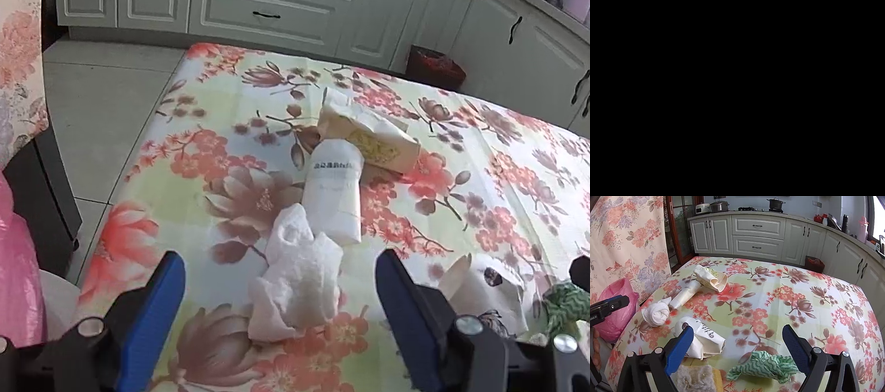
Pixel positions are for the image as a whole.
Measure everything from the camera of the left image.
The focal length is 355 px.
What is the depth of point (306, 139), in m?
0.326
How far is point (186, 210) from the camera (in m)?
0.243
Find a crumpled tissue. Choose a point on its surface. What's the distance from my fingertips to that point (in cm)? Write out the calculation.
Where the fingertips would meet: at (280, 261), depth ≈ 13.1 cm
Crumpled tissue: at (299, 279), depth ≈ 17.2 cm
Forward = object depth - fingertip depth = 17.2 - 13.1 = 4.1 cm
Right of the fingertips ≈ 1.0 cm
Down from the fingertips ≈ 2.1 cm
Distance = √(forward² + right² + down²) = √(4.1² + 1.0² + 2.1²) = 4.7 cm
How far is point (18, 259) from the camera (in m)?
0.147
